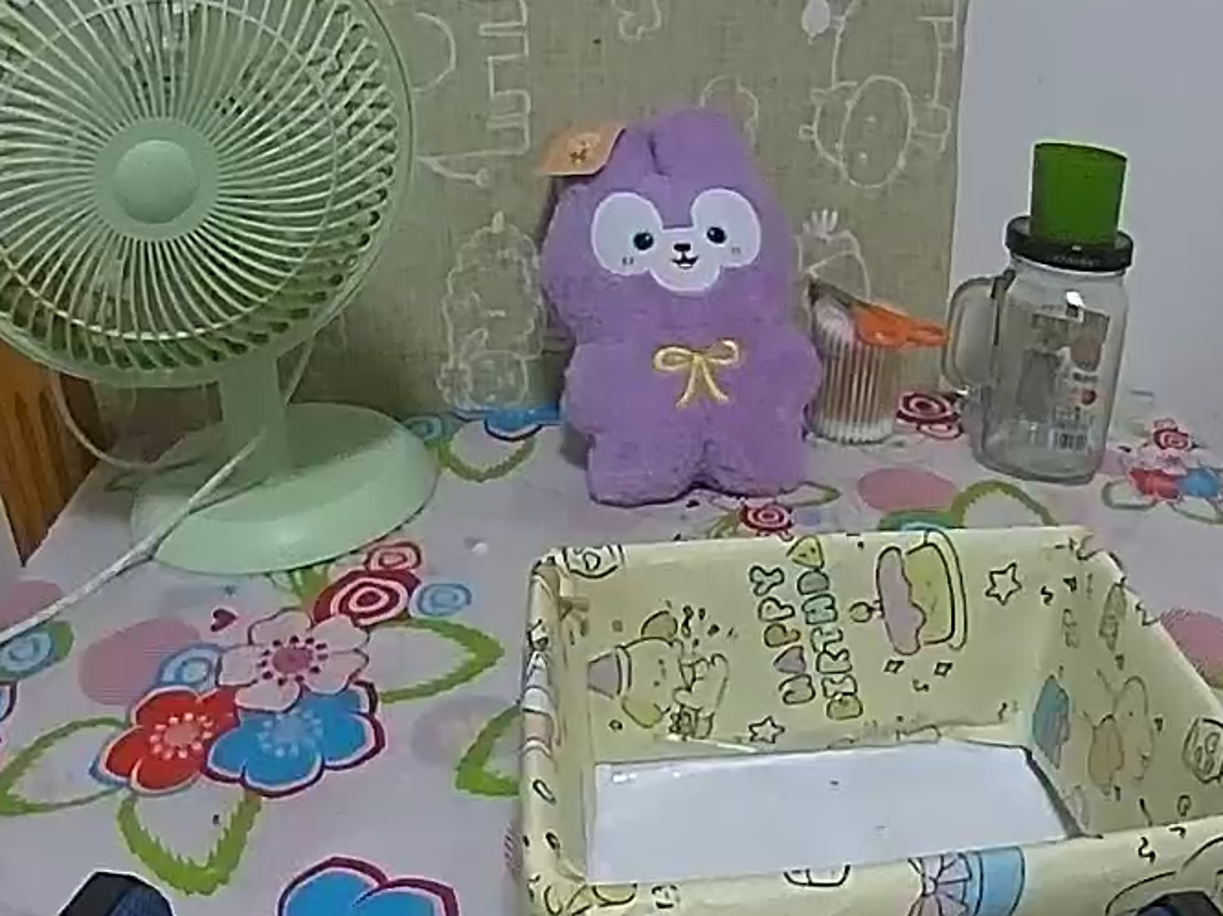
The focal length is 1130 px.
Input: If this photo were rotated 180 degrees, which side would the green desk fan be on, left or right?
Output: Right
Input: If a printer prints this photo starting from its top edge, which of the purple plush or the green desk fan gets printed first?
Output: The green desk fan
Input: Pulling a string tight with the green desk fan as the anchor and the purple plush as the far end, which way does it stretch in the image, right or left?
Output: Right
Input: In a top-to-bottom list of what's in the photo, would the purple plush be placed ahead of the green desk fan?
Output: No
